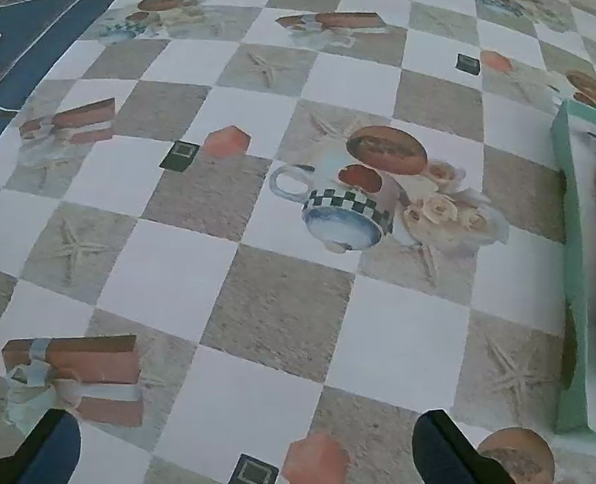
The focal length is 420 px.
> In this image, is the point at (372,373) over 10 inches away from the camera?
no
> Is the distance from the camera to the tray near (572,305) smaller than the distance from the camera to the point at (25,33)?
yes
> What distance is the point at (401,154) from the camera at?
The point at (401,154) sits about 0.264 metres away.
